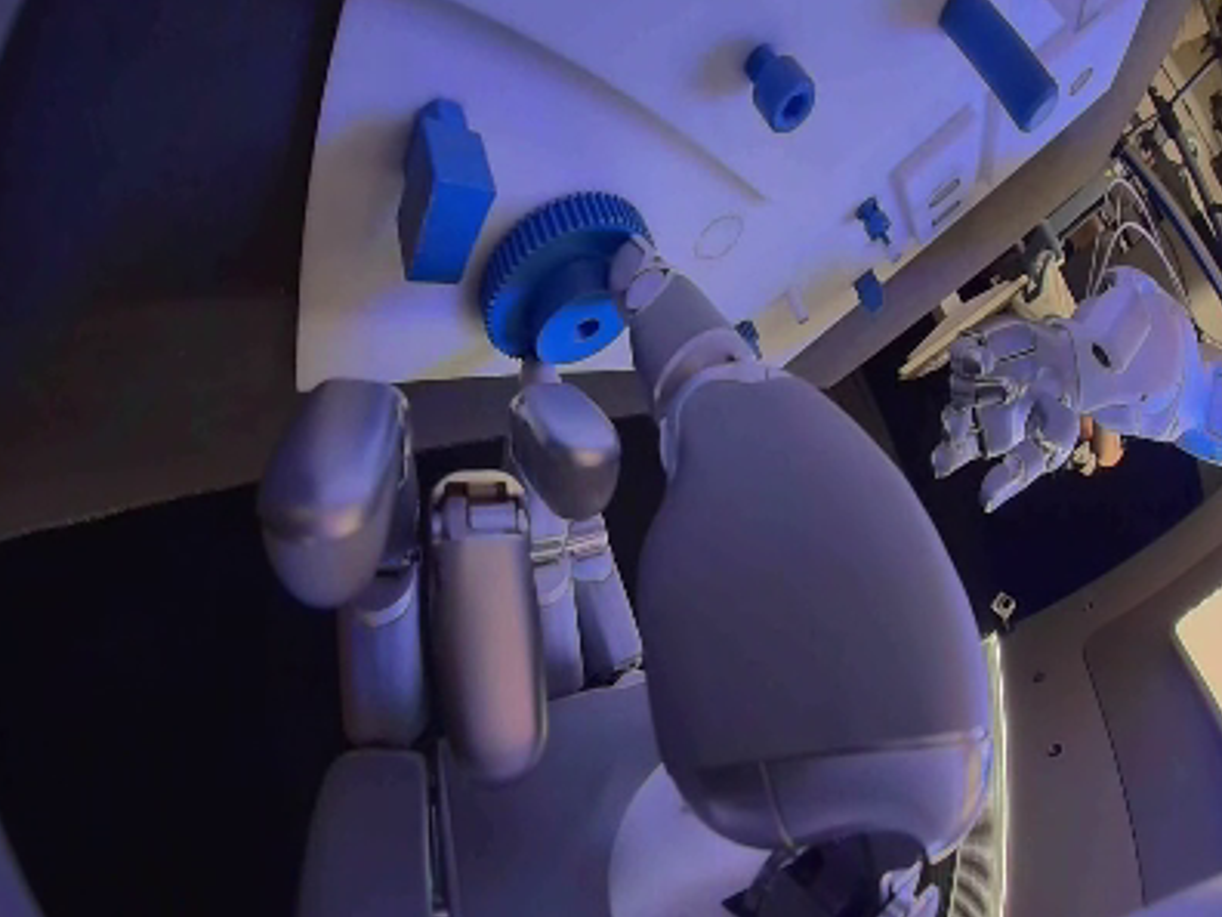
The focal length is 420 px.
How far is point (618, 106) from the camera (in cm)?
8.9
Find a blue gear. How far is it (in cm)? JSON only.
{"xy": [544, 288], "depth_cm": 12.2}
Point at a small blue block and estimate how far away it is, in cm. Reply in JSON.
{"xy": [445, 202], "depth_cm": 6.1}
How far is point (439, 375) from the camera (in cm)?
15.0
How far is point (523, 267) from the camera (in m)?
0.109
